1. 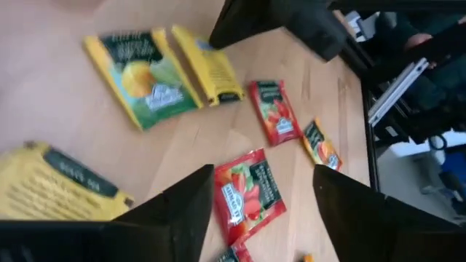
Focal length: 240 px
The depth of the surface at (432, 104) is 23 inches.
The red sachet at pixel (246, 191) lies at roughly 8 inches from the camera.
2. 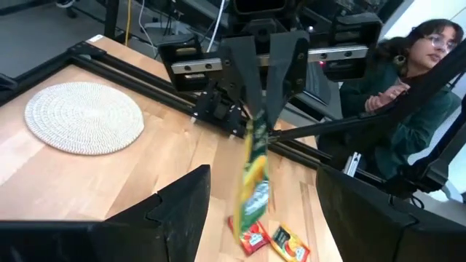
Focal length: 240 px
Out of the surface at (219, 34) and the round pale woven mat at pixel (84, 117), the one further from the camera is the surface at (219, 34).
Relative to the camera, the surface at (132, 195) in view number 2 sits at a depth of 16 inches.
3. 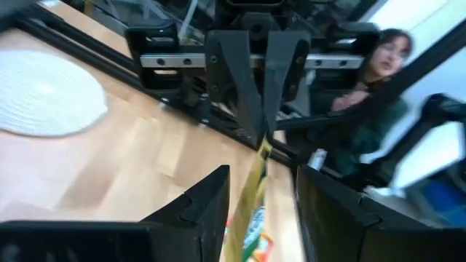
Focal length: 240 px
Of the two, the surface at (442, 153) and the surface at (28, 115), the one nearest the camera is the surface at (28, 115).
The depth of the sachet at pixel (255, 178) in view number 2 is 5 inches.
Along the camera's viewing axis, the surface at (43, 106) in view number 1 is 5 inches out.
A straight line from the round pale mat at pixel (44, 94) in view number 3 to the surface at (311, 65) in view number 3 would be 17 inches long.
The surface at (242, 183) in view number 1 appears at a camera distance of 8 inches.
